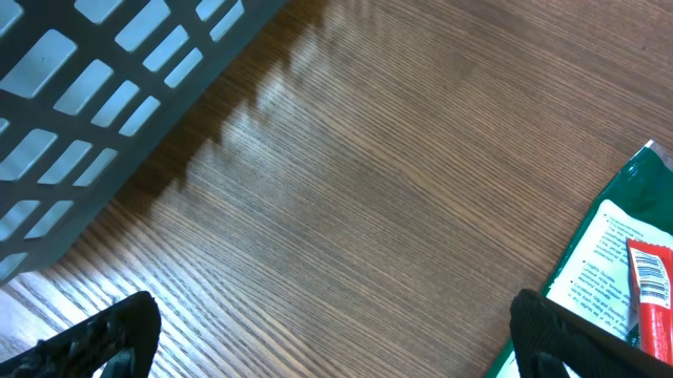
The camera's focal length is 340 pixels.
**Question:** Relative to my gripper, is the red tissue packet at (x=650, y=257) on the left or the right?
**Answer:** right

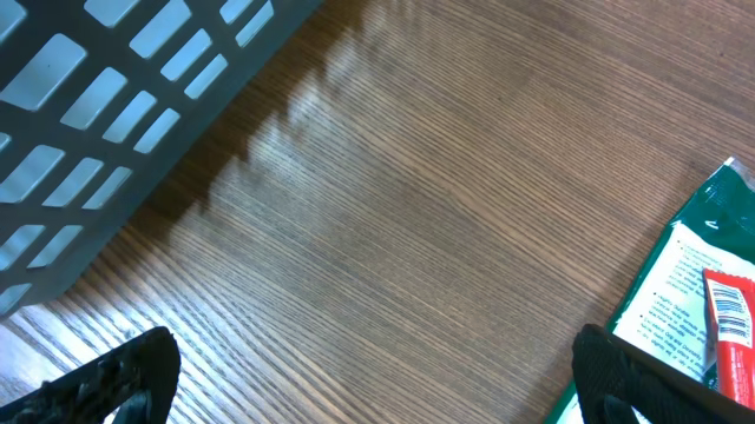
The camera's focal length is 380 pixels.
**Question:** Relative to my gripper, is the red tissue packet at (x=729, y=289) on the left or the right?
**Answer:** right

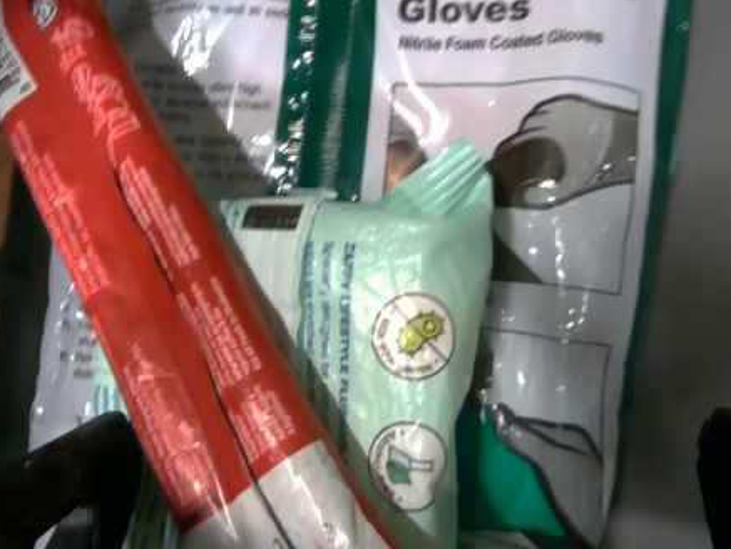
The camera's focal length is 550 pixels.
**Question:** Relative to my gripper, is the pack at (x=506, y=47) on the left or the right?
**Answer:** right

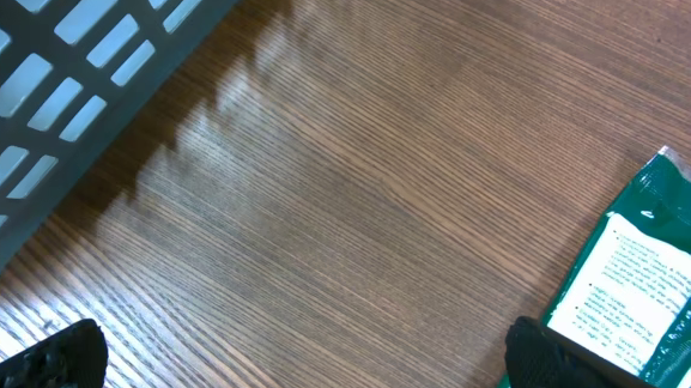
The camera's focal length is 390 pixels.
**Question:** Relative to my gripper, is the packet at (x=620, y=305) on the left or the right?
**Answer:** right

